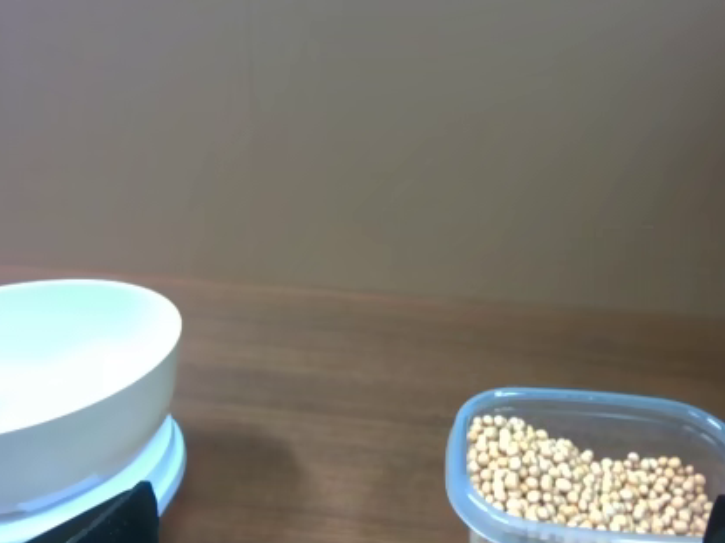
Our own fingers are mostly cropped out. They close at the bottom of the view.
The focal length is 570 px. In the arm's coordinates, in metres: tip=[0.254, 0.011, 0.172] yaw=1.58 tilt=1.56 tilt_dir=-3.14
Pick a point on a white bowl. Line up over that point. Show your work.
White bowl: at (28, 365)
Going straight down, the gripper lands: below the picture
Offset right in the picture ≈ -0.254 m
Offset up in the picture ≈ 0.241 m
Picture right, in the arm's axes = (cos(yaw), sin(yaw)) = (cos(1.58), sin(1.58)) = (-0.009, 1.000)
Picture up, in the arm's axes = (-sin(yaw), cos(yaw)) = (-1.000, -0.009)
Move = offset right · picture right + offset up · picture up = -0.254 · (-0.009, 1.000) + 0.241 · (-1.000, -0.009) = (-0.239, -0.256) m
Target = tip + move = (0.254, 0.011) + (-0.239, -0.256) = (0.015, -0.245) m
Distance to move = √((-0.239)² + (-0.256)²) = 0.350 m
Lined up before the move (within 0.02 m)? 0.350 ≥ 0.02, so no
